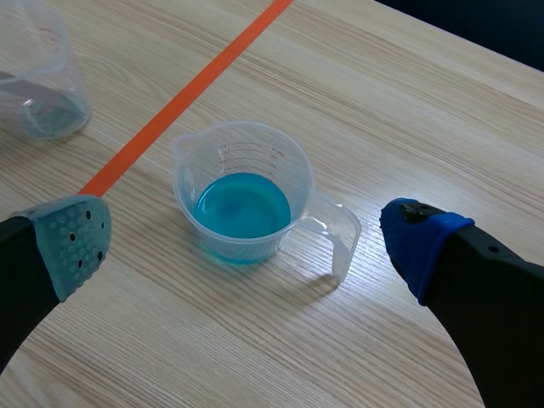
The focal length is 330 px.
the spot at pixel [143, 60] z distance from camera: 0.376 meters.
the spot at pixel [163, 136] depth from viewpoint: 0.332 meters.
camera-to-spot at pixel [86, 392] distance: 0.230 meters.
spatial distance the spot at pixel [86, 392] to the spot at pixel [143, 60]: 0.329 meters.
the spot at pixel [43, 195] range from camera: 0.291 meters.
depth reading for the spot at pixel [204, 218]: 0.267 meters.
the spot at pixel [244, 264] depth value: 0.283 meters.
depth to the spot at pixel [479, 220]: 0.328 meters.
